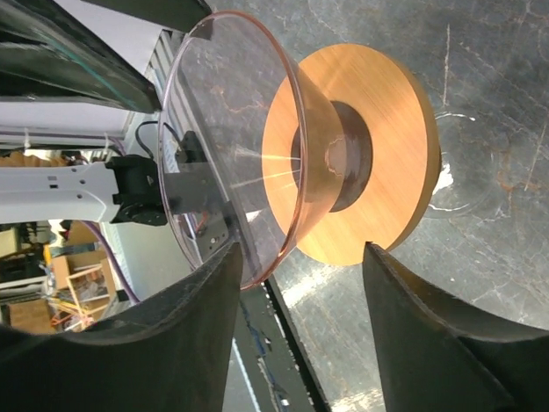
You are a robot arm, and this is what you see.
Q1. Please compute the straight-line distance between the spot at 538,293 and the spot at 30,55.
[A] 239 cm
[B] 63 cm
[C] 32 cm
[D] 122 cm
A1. [C]

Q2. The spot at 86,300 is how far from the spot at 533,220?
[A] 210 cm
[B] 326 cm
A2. [B]

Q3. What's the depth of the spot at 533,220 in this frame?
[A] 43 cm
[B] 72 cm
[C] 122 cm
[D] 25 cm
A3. [D]

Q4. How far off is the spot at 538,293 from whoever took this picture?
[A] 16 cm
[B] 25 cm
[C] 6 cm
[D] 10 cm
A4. [B]

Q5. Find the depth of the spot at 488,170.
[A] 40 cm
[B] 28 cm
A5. [B]

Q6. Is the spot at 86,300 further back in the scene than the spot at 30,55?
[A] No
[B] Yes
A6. [B]

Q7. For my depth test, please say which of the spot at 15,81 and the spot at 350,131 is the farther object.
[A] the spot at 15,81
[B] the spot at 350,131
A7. [B]

